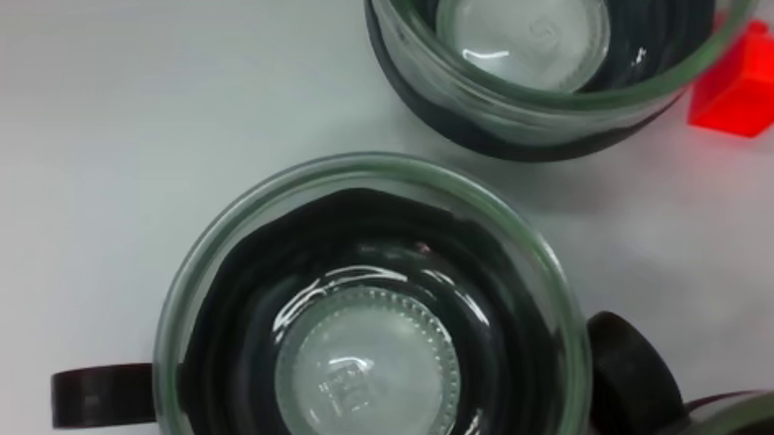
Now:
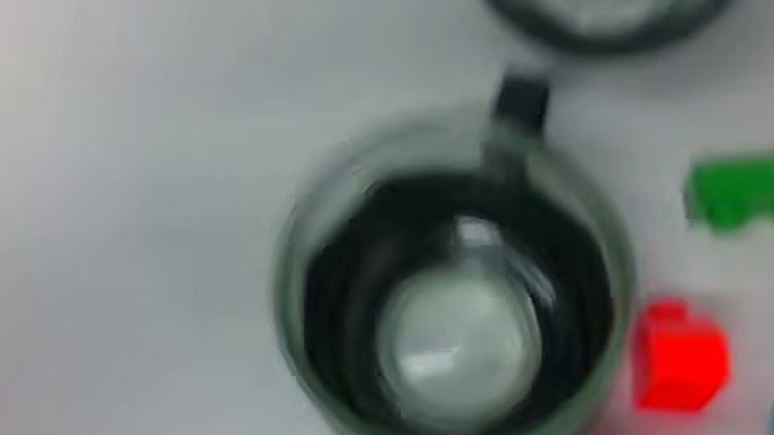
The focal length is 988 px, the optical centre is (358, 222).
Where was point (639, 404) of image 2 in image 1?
[693, 123]
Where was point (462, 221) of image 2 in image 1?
out of view
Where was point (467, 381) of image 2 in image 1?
[521, 72]
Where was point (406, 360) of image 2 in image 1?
[463, 39]
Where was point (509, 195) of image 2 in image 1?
out of view
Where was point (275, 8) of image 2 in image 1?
out of view
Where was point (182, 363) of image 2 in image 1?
out of view
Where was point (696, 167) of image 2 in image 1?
out of view
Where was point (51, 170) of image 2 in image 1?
out of view
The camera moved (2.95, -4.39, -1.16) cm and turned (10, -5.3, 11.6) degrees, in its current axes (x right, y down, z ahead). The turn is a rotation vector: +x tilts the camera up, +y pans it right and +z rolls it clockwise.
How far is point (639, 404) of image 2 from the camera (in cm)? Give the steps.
Match in image 1: (693, 123)
Lens distortion: small
Without the rotation = (693, 123) rotated by (-10, 5.3, -11.6) degrees = (784, 218)
Shift in y = 218 - 404 = -186 px
Pixels from centre = 218 - 222 = -4 px
Depth = (focal length × move down - pixels from centre × move ahead) / shift = (988 × (-4.39) - (-4) × (-1.16)) / (-186) = (-4337.32 - 4.64) / (-186) = -4341.96 / (-186) = 23.3 cm
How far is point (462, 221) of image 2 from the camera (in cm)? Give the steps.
Match in image 1: out of view, so can't triangulate
Estimated depth ≈ 24.0 cm
